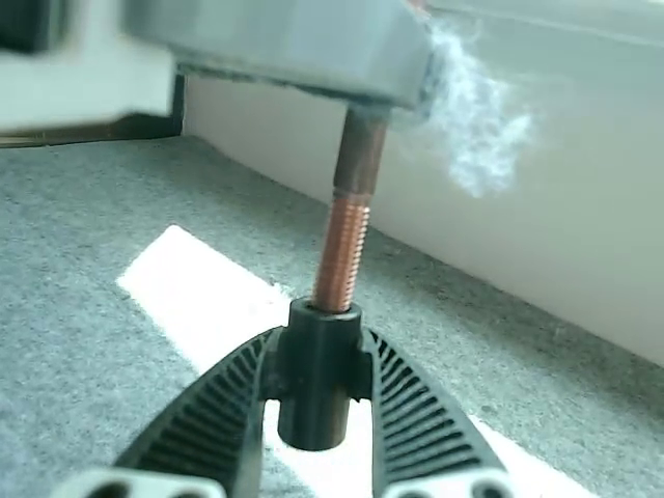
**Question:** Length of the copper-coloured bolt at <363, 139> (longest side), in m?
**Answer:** Roughly 0.045m at its longest.

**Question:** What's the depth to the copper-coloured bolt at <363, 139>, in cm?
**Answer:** Around 10.4cm.

